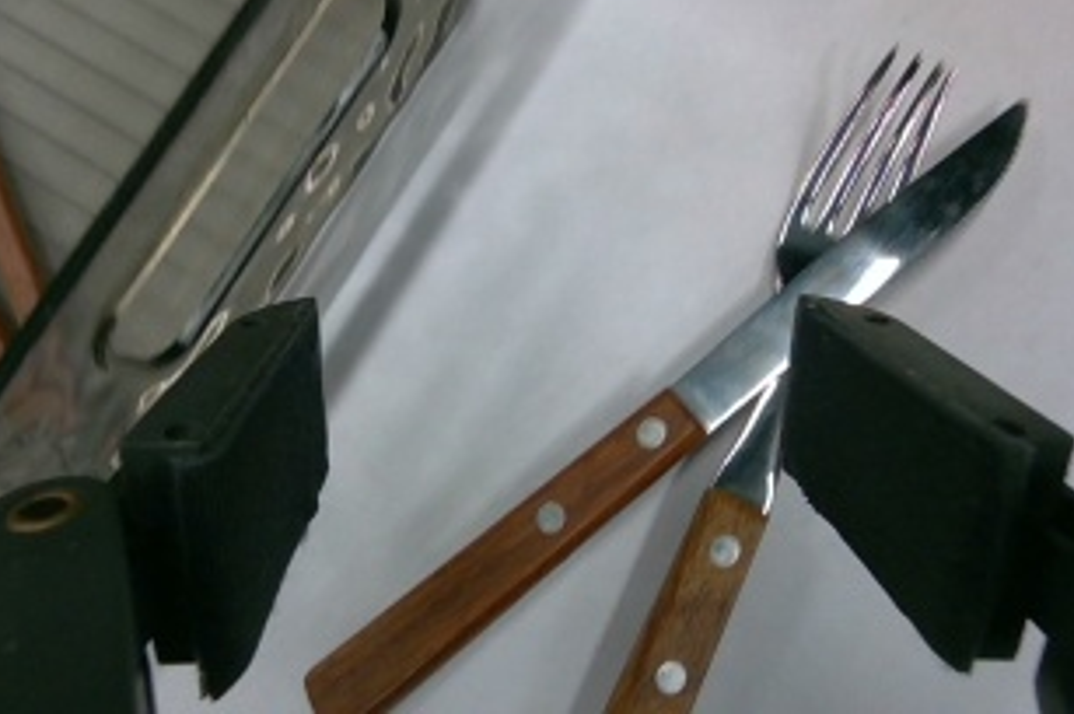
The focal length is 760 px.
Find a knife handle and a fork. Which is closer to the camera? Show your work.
Knife handle: pixel (386, 659), depth ≈ 15.6 cm
Fork: pixel (869, 159), depth ≈ 18.0 cm
Compare the depths: 15.6 < 18.0
Closer to the camera: knife handle
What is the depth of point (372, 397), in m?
0.174
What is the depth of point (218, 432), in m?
0.068
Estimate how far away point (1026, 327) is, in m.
0.171
